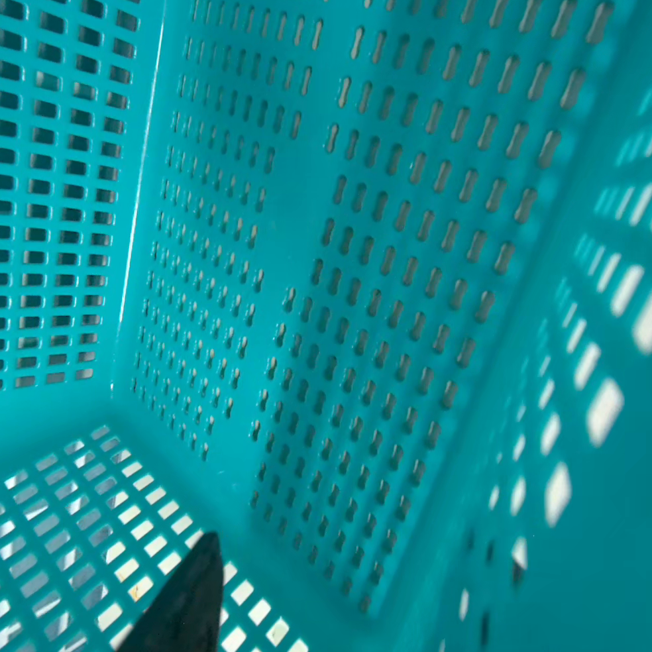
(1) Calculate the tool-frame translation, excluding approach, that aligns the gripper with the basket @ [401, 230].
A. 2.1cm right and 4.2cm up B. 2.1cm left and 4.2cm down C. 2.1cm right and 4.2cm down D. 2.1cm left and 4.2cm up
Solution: A.
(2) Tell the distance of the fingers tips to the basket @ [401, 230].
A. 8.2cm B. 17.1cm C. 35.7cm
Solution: A.
